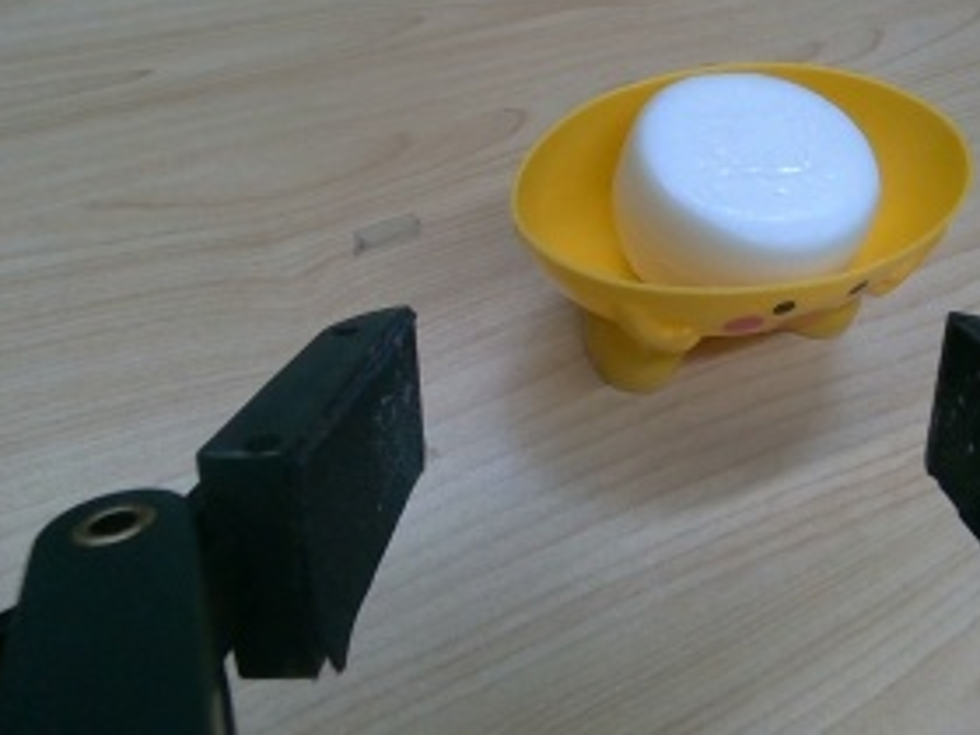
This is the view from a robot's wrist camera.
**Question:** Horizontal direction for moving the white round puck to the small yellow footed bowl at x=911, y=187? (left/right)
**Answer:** Right.

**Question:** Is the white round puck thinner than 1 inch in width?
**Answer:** No.

